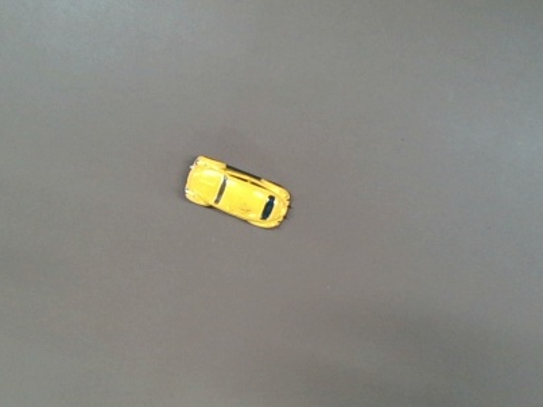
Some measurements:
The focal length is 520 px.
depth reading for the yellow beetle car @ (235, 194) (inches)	20
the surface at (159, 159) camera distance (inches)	22
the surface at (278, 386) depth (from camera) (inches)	23
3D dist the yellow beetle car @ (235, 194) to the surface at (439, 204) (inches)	8
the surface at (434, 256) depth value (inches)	22
